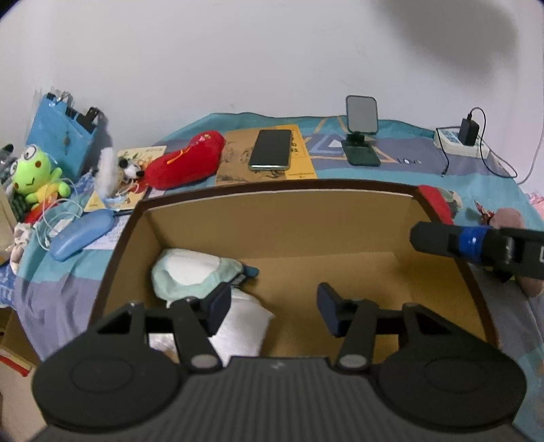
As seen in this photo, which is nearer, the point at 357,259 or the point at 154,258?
the point at 154,258

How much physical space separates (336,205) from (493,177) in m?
0.54

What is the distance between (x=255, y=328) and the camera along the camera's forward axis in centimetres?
20.5

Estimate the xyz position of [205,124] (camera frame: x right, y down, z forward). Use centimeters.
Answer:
(-18.8, -25.6, 57.6)

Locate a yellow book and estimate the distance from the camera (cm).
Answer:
[235,156], 50.4 cm

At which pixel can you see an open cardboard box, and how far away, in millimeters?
[282, 207], 280 millimeters

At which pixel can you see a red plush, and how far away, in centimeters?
[187, 160], 44.4 centimeters

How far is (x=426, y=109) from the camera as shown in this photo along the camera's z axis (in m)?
0.55

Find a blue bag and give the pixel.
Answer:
(61, 136)

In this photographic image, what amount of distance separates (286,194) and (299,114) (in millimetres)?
408

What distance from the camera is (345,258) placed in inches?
13.02

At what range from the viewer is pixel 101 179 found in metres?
0.39

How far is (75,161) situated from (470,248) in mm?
818

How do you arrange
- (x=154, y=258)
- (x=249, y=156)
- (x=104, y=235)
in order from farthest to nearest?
(x=249, y=156)
(x=104, y=235)
(x=154, y=258)

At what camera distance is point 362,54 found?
1.533ft

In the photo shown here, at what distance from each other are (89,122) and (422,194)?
30.24 inches

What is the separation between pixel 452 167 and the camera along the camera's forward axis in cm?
49.9

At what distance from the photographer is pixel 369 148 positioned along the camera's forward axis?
54.1 cm

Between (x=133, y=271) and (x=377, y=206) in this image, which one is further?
(x=377, y=206)

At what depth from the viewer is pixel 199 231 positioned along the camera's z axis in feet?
0.95

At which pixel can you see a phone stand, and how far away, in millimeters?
(360, 133), 492 millimeters

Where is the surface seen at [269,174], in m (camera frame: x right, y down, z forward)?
(-0.021, -0.096, 0.454)

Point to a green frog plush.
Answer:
(34, 173)
